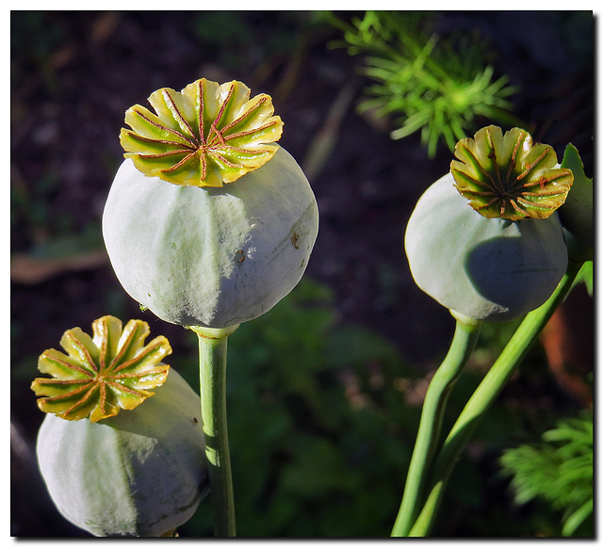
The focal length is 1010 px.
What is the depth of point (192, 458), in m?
0.235
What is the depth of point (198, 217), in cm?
19.6
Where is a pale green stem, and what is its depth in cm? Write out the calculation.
Pixel: (488, 398)
Endpoints: (409, 534), (571, 263)
Size in pixels = √((571 - 409)² + (534 - 263)²) = 316 px
Actual size ≈ 7.7 cm
Distance from the camera = focal length · actual size / size in pixels = 1010 · 7.7 / 316 = 24.6 cm
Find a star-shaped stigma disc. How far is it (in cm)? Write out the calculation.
Pixel: (101, 370)
Endpoints: (37, 394), (169, 345)
Size in pixels = √((169 - 37)² + (394 - 345)²) = 141 px
Actual size ≈ 3.2 cm
Distance from the camera = focal length · actual size / size in pixels = 1010 · 3.2 / 141 = 22.9 cm
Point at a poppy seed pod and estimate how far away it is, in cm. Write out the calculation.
Pixel: (208, 207)
Endpoints: (201, 81), (216, 328)
Size in pixels = √((216 - 201)² + (328 - 81)²) = 247 px
Actual size ≈ 4.9 cm
Distance from the camera = focal length · actual size / size in pixels = 1010 · 4.9 / 247 = 20.0 cm
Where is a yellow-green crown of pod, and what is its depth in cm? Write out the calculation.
Pixel: (203, 133)
Endpoints: (120, 140), (282, 125)
Size in pixels = √((282 - 120)² + (140 - 125)²) = 163 px
Actual size ≈ 3.2 cm
Distance from the camera = focal length · actual size / size in pixels = 1010 · 3.2 / 163 = 19.8 cm
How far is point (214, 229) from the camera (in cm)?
19.5
